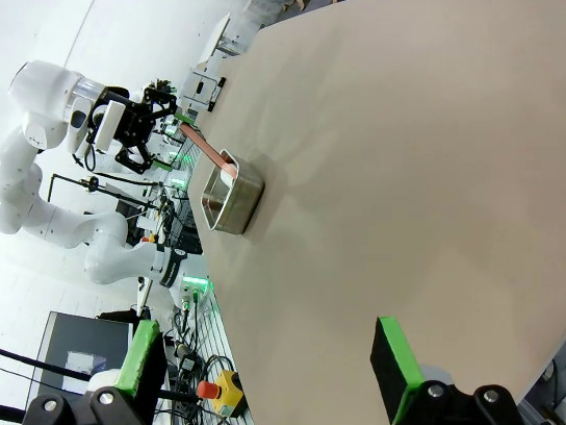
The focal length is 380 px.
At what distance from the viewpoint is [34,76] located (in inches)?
20.08

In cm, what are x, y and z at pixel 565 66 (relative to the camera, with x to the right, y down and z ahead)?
(21.5, -11.4, 21.5)

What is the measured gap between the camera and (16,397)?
1939 mm

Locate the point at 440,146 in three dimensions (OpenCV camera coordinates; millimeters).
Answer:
(142, -61, 318)

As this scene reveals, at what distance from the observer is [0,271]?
2765mm

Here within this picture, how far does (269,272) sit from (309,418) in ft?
0.741

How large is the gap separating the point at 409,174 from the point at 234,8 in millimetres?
4918

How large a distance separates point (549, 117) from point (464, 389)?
0.204 meters

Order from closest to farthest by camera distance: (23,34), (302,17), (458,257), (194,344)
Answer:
(458,257) < (302,17) < (194,344) < (23,34)

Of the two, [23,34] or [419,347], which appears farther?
[23,34]

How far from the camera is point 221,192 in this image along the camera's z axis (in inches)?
30.93

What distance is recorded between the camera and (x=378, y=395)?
0.927 feet

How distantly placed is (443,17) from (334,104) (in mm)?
204

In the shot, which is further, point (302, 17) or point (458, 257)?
point (302, 17)

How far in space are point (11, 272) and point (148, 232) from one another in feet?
5.283

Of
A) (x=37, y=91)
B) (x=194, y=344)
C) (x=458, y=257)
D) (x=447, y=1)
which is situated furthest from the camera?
(x=194, y=344)

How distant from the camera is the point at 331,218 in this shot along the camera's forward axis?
439mm

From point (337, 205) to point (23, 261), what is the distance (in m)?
3.735

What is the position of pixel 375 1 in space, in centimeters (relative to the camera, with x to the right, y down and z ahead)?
(14.4, -32.9, 51.3)

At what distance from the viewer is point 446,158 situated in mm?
307

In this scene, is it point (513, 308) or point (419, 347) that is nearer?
point (513, 308)

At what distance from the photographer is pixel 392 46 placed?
0.436 meters

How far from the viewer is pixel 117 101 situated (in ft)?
1.821
